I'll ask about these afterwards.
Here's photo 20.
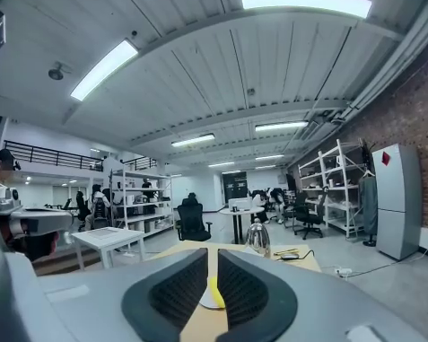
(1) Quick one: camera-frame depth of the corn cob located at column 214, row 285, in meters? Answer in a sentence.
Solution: It's 0.43 m away.
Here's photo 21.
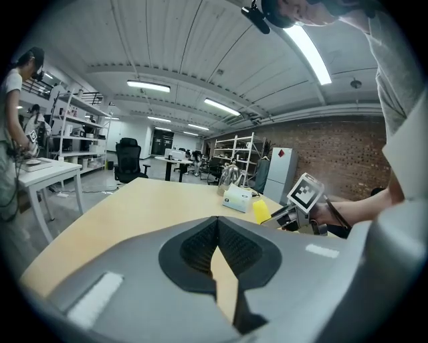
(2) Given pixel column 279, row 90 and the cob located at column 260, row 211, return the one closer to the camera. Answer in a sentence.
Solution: The cob located at column 260, row 211 sits closer.
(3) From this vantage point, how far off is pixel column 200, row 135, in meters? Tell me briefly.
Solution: 5.33 m from the camera.
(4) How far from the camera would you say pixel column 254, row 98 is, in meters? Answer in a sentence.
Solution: The depth is 2.46 m.
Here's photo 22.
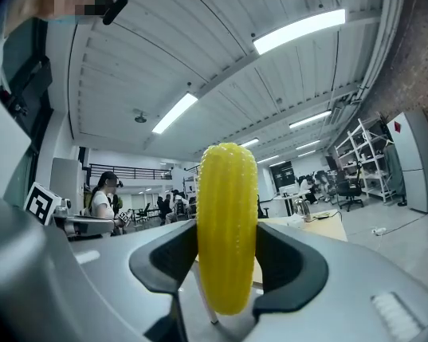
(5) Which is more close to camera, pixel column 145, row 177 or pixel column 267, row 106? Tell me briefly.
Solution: Pixel column 267, row 106.
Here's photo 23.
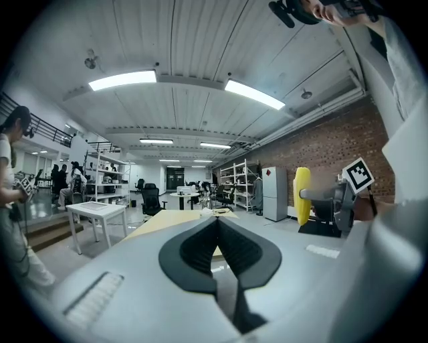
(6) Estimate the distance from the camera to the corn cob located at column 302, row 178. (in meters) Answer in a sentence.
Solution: That's 0.22 m.
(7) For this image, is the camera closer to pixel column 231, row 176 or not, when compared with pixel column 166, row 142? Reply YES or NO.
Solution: NO.
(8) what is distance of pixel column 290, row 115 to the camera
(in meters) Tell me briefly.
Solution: 1.95 m or so.
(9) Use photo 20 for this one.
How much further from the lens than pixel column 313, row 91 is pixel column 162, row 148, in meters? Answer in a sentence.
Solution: It's 2.52 m deeper.
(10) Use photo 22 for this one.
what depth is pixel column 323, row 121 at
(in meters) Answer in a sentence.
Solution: Pixel column 323, row 121 sits about 3.07 m away.
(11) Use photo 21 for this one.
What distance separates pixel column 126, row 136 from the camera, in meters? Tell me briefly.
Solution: 4.43 m or so.
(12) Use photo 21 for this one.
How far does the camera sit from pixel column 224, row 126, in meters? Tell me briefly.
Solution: Maybe 5.02 m.
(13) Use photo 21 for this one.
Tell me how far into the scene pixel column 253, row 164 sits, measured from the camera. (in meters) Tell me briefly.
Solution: Roughly 3.61 m from the viewpoint.
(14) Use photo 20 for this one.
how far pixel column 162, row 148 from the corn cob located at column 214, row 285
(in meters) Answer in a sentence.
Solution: That's roughly 4.68 m.
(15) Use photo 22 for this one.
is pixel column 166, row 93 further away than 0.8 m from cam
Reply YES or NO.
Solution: YES.
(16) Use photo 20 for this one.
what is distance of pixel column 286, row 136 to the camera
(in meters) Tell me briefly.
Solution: Estimated at 4.14 m.
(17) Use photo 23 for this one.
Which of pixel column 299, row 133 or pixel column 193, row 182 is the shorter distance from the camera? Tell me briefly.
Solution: Pixel column 299, row 133.
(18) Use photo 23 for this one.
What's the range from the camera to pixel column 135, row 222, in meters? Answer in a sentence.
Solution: Pixel column 135, row 222 sits about 2.26 m away.
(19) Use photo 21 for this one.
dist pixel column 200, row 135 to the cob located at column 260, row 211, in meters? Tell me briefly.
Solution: Around 5.50 m.
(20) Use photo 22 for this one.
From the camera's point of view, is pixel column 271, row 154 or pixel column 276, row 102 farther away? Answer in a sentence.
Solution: The farther one is pixel column 271, row 154.
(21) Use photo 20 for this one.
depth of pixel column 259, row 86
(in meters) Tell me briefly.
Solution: Somewhere near 2.08 m.
